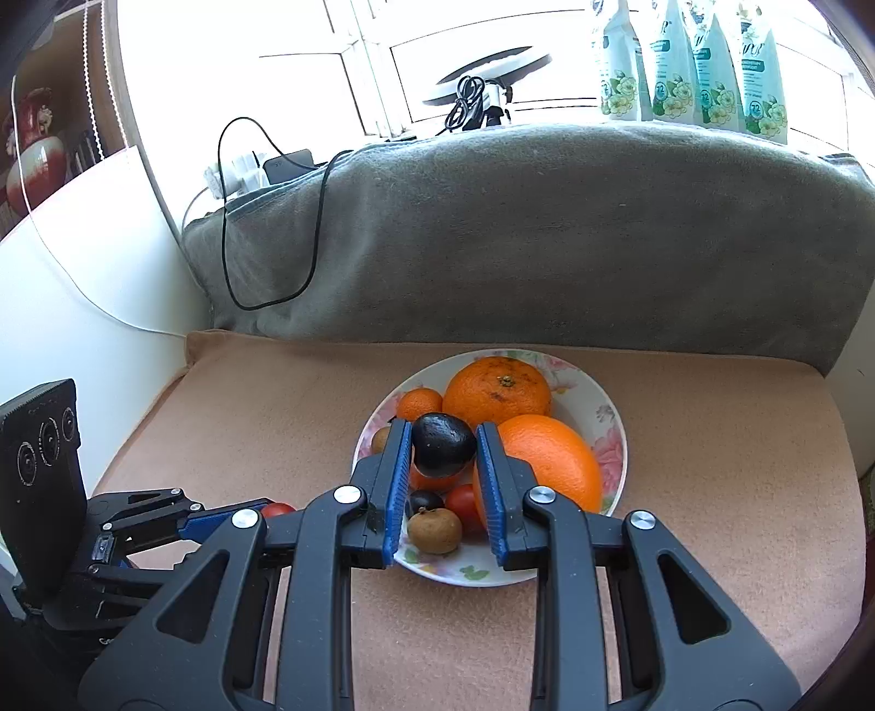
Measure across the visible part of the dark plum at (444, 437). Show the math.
Real size ≈ 2.5 cm
Endpoints: (444, 413), (444, 478)
Size in the image = 478 − 413 = 65 px
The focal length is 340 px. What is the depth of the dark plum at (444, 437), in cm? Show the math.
Depth = focal length × real size / size in the image = 340 × 2.5 / 65 = 13.1 cm
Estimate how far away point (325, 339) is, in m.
0.358
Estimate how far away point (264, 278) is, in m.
0.343
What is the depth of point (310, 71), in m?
0.642
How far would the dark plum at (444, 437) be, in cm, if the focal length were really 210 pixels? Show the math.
Depth = focal length × real size / size in the image = 210 × 2.5 / 65 = 8.1 cm
